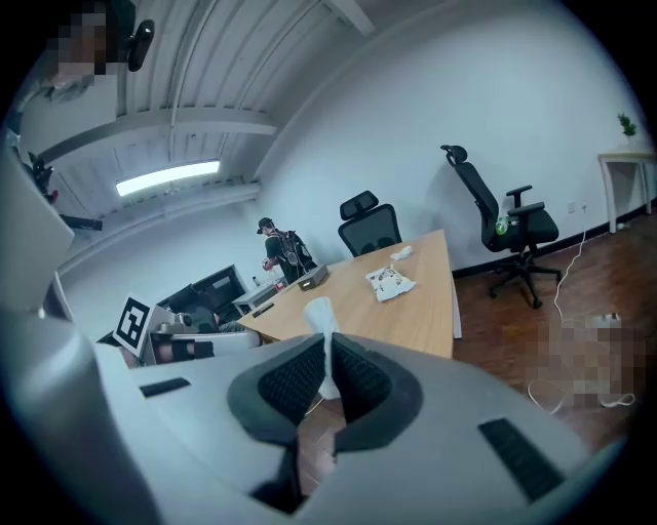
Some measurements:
the depth at the surface at (359, 119)? Use meters. Just the number.
1.33
Tell me if the surface at (220, 317) is beyond 1.2 m from the camera.
yes
Hey, which is nearer the camera, the surface at (206, 197) or the surface at (372, 133)?
surface at (372, 133)
Could you estimate how far the surface at (427, 309) is from the camera? Use meters. Just the number.
0.29
Need to know if the surface at (446, 296) is further from the camera than the surface at (437, 140).
no
Any idea how far the surface at (359, 119) is from the surface at (427, 309)? Use meters. Just the number.
1.96
